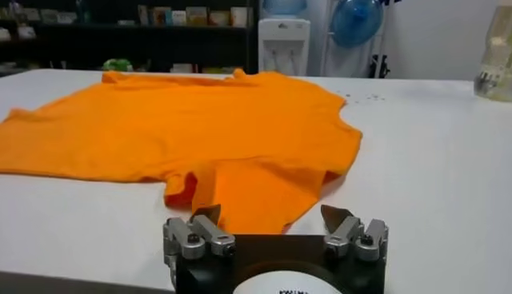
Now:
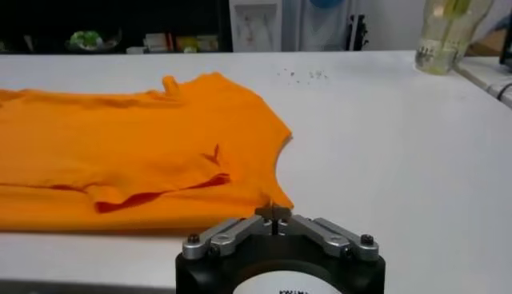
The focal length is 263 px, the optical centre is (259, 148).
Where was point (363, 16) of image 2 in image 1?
[386, 56]
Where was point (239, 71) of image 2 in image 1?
hidden
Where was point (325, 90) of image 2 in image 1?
[387, 110]
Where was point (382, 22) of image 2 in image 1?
[403, 63]
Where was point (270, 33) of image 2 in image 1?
[295, 66]
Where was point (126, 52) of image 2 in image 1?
hidden
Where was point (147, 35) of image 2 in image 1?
[174, 65]
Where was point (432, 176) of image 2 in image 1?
out of view
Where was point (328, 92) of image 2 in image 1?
[391, 112]
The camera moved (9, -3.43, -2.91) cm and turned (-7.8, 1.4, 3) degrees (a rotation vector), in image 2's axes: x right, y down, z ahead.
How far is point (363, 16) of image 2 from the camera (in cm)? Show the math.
Match in image 1: (386, 56)
Lens distortion: small
With the camera's turn undone = (386, 56) rotated by (7.8, -1.4, -3) degrees = (379, 8)
Shift in x = 379 - 363 = 16 px
Pixels from centre = 379 - 259 = 120 px
Depth = (focal length * move right - pixels from centre * move ahead) / shift = (263 * 9 - 120 * (-2.91)) / 16 = (2367 - (-349.2)) / 16 = 2716.2 / 16 = 169.8 cm
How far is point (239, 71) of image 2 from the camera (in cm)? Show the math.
Match in image 1: hidden, so can't triangulate
Depth by eye ~ 58.1 cm
